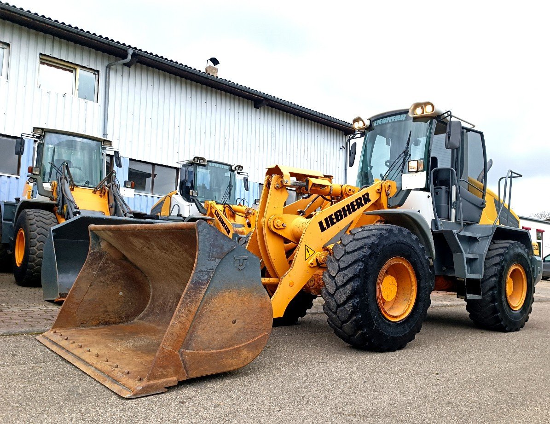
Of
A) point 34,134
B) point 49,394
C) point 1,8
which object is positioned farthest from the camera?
point 1,8

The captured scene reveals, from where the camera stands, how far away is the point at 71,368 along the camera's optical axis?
3486mm

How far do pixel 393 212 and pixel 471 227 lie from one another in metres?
1.97

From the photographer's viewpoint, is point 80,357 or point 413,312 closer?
point 80,357

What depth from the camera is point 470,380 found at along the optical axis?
3.68 metres

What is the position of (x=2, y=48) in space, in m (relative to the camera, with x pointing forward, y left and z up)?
(12.30, 7.26, 4.36)

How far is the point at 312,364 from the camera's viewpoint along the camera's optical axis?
3.91 meters

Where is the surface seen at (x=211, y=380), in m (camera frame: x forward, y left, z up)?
(3.34, 0.46, -1.22)

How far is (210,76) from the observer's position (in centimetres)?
1556

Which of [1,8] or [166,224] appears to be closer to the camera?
[166,224]

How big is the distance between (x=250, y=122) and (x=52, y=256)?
41.3 feet

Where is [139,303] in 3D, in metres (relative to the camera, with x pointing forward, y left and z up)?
(4.76, 1.40, -0.94)

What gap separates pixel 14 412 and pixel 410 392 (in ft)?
8.36

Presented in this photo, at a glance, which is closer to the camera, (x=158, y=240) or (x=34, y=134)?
(x=158, y=240)

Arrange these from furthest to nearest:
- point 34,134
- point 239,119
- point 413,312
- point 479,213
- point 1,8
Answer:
point 239,119
point 1,8
point 34,134
point 479,213
point 413,312

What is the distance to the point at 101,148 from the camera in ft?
31.6

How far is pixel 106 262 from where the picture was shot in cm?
456

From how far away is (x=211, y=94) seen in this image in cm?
1627

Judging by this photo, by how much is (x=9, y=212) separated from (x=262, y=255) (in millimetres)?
6914

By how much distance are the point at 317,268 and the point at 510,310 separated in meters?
3.23

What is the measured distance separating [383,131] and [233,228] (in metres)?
5.20

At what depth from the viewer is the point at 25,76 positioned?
1247 centimetres

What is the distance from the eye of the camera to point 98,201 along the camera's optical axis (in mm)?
9078
